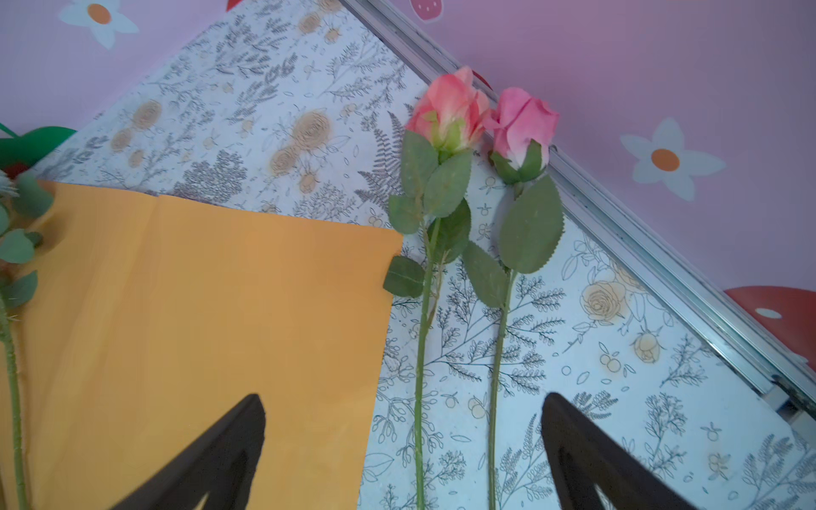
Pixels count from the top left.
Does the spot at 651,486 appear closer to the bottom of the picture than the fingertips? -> Yes.
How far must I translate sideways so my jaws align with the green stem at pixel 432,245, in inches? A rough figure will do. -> I need to move sideways to line up with the green stem at pixel 432,245, and the move is 1 in to the right.
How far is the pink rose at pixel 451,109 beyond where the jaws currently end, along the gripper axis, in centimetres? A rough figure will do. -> The pink rose at pixel 451,109 lies ahead of the gripper tips, along the gripper axis, by 19 cm.
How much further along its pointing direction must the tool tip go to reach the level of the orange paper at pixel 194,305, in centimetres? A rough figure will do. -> Along the gripper's pointing direction, the orange paper at pixel 194,305 lies ahead of the fingertips by 16 cm.
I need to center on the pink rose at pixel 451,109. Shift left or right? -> Relative to the end effector, the pink rose at pixel 451,109 falls on the right.
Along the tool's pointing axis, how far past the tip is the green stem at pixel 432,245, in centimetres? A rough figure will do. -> Looking down the gripper's axis, the fingertips are behind the green stem at pixel 432,245 by 14 cm.
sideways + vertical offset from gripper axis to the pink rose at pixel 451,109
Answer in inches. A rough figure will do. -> Aligning the claw with the pink rose at pixel 451,109 in the gripper frame takes 2 in to the right and 3 in up.
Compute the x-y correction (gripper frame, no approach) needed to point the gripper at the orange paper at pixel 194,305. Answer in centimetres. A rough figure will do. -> The sideways and vertical offset from the gripper's axis to the orange paper at pixel 194,305 is 19 cm to the left and 8 cm down.
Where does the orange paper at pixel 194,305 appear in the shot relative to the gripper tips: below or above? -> In the shot, the orange paper at pixel 194,305 is above the gripper tips.
